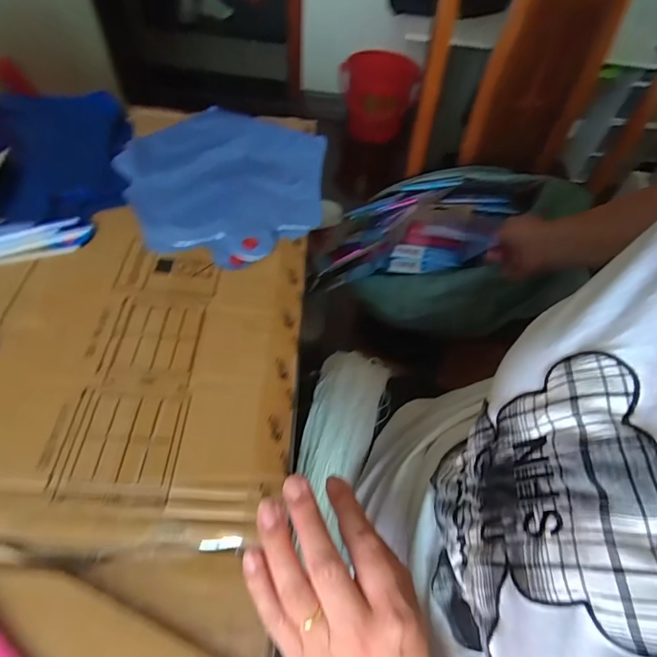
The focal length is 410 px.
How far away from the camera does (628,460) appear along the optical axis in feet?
0.538

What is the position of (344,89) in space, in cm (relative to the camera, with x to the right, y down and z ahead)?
(8.6, -126.8, 219.3)

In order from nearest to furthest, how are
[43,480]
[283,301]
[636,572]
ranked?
[636,572]
[43,480]
[283,301]

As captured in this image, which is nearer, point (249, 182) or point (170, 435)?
point (170, 435)

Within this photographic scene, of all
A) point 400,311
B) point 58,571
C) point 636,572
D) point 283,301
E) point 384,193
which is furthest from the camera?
point 384,193

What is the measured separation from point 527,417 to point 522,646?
0.313ft

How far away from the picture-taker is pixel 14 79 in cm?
72.6

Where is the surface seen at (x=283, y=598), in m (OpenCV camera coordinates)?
(-0.023, 0.140, 0.215)

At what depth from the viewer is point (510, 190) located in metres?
0.779

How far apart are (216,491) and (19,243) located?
0.304 m

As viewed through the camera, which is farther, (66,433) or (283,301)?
(283,301)

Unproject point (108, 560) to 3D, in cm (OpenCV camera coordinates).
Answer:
(-13.8, 14.6, 26.0)

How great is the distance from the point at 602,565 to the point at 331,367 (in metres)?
0.450

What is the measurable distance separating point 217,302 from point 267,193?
0.161m

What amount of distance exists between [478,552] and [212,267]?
321 millimetres

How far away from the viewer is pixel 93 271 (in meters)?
0.379

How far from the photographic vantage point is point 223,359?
13.46 inches

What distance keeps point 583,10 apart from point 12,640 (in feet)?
3.603

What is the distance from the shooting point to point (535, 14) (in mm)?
719

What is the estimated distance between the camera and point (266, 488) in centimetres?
29.2

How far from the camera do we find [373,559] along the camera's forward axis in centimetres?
22.8

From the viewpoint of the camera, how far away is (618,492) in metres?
0.162
